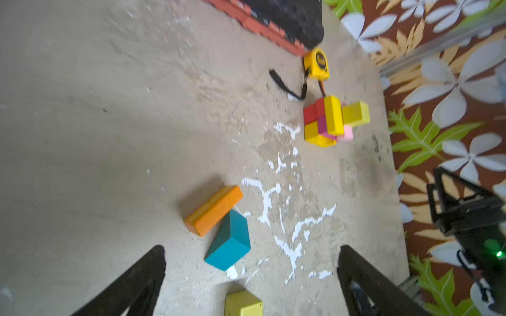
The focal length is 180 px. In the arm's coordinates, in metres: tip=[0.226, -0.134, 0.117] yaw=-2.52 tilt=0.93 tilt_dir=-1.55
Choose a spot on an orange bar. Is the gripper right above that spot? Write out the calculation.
Orange bar: at (214, 209)
Where the gripper would land: (184, 234)
Offset right in the image ≈ 0.017 m
Offset up in the image ≈ 0.021 m
Image right, in the arm's axes = (cos(yaw), sin(yaw)) = (cos(-2.52), sin(-2.52)) = (-0.813, -0.582)
Image up, in the arm's axes = (-sin(yaw), cos(yaw)) = (0.582, -0.813)
Move = offset right × image right + offset up × image up = 0.017 × (-0.813, -0.582) + 0.021 × (0.582, -0.813) = (-0.002, -0.027) m
Target = tip + move = (0.226, -0.134) + (-0.002, -0.027) = (0.224, -0.161) m
Length of the move = √((-0.002)² + (-0.027)²) = 0.027 m
Lined up (within 0.02 m)? 0.027 ≥ 0.02, so no
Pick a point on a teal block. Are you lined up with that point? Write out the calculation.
Teal block: at (230, 243)
Where the gripper would land: (184, 234)
Offset right in the image ≈ 0.039 m
Offset up in the image ≈ -0.009 m
Image right, in the arm's axes = (cos(yaw), sin(yaw)) = (cos(-2.52), sin(-2.52)) = (-0.813, -0.582)
Image up, in the arm's axes = (-sin(yaw), cos(yaw)) = (0.582, -0.813)
Move = offset right × image right + offset up × image up = 0.039 × (-0.813, -0.582) + (-0.009) × (0.582, -0.813) = (-0.037, -0.015) m
Target = tip + move = (0.226, -0.134) + (-0.037, -0.015) = (0.189, -0.149) m
Length of the move = √((-0.037)² + (-0.015)²) = 0.040 m
Lined up (within 0.02 m)? 0.040 ≥ 0.02, so no
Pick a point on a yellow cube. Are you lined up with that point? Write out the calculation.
Yellow cube: at (243, 303)
Where the gripper would land: (184, 234)
Offset right in the image ≈ 0.058 m
Offset up in the image ≈ -0.065 m
Image right, in the arm's axes = (cos(yaw), sin(yaw)) = (cos(-2.52), sin(-2.52)) = (-0.813, -0.582)
Image up, in the arm's axes = (-sin(yaw), cos(yaw)) = (0.582, -0.813)
Move = offset right × image right + offset up × image up = 0.058 × (-0.813, -0.582) + (-0.065) × (0.582, -0.813) = (-0.085, 0.019) m
Target = tip + move = (0.226, -0.134) + (-0.085, 0.019) = (0.141, -0.115) m
Length of the move = √((-0.085)² + 0.019²) = 0.087 m
Lined up (within 0.02 m)? 0.087 ≥ 0.02, so no
